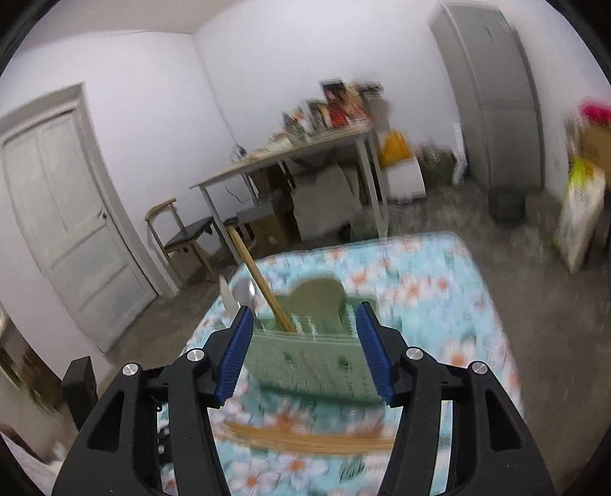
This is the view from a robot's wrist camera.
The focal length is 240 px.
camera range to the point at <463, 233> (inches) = 46.7
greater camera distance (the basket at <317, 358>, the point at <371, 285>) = point at <371, 285>
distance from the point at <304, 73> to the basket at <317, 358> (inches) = 98.6
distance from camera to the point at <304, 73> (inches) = 72.8
